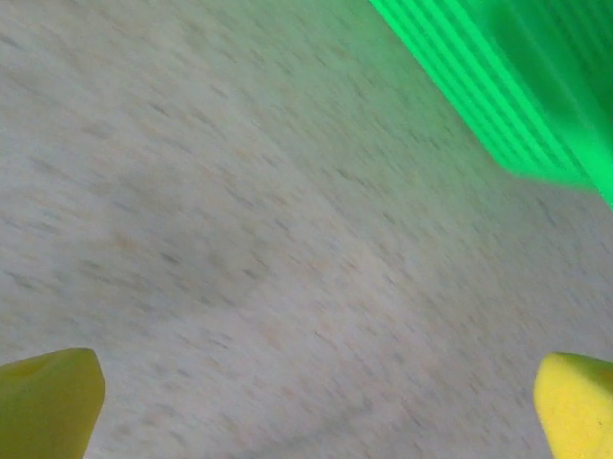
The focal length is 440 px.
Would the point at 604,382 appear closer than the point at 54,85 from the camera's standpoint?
Yes

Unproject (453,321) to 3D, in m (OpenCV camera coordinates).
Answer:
(0.080, 0.050, 0.239)

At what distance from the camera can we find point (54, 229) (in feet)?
0.56

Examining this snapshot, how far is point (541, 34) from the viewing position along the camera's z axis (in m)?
0.12

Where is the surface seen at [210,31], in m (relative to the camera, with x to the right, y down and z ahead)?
(-0.041, -0.085, 0.184)

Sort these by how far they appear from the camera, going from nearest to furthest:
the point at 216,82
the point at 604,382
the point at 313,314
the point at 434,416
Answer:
the point at 604,382 < the point at 216,82 < the point at 313,314 < the point at 434,416

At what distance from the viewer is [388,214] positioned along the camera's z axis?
0.724ft

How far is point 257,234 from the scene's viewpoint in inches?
7.80

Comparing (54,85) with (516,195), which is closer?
(54,85)

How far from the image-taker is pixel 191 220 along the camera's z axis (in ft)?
0.62

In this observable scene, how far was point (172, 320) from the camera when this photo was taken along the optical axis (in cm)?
18.8

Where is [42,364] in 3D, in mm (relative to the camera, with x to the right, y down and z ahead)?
(-50, 25, 83)

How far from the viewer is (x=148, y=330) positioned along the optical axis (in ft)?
0.61

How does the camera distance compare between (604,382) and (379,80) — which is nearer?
(604,382)

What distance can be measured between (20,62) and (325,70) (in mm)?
124

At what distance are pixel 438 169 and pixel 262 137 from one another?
0.313ft

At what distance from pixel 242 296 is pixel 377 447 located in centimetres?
11.0

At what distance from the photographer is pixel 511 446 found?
0.26 metres

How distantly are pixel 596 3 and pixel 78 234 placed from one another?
297mm

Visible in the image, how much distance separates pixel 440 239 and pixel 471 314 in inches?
1.85

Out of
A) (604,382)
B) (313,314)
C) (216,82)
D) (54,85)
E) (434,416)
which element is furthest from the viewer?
(434,416)

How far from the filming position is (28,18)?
0.529 feet

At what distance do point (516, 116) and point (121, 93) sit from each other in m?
0.16
